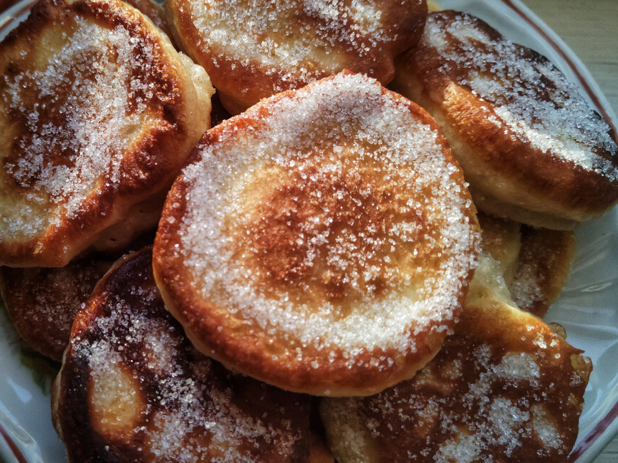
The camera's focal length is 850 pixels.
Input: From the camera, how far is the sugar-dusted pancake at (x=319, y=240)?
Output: Roughly 23.8 cm.
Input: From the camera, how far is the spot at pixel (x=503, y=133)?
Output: Roughly 25.0 cm.
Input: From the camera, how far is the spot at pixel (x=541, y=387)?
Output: Roughly 24.7 cm.
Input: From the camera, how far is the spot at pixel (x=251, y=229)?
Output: Roughly 23.8 cm.
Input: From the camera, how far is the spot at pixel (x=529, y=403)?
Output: Roughly 24.7 cm.
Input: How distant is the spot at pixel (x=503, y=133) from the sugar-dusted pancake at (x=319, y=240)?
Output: Roughly 6.5 cm.
